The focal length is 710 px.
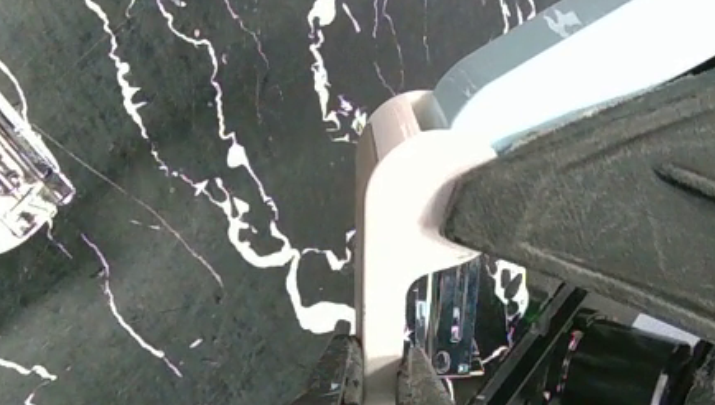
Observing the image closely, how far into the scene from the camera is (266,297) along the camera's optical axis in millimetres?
233

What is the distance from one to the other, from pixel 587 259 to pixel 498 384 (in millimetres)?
252

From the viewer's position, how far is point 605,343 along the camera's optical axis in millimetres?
377

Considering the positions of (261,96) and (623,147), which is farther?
(261,96)

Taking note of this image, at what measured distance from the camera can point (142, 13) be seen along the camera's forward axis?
0.189 meters

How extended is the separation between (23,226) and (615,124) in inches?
5.23

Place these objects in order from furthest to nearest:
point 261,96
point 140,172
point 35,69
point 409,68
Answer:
point 409,68 → point 261,96 → point 140,172 → point 35,69

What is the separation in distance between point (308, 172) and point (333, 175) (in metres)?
0.011

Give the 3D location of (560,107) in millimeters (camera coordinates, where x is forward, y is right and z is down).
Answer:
(120, 34, -16)

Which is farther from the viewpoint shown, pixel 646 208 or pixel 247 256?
pixel 247 256

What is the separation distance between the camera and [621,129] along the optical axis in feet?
0.373

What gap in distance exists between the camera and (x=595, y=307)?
1.340 ft

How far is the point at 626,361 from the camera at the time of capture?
0.364 m

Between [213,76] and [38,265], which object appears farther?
[213,76]

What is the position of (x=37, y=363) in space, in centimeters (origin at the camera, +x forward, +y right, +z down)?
(18.0, -8.1, 4.1)

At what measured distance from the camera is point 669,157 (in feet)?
0.381

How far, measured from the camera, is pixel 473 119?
0.120m

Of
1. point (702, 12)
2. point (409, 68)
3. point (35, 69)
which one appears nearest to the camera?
point (702, 12)

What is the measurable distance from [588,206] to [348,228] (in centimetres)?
14.5

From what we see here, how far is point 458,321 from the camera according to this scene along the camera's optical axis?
0.320 m

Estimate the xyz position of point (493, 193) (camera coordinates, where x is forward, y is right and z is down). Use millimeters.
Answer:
(117, 23, -1)

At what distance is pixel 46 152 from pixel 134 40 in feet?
0.119
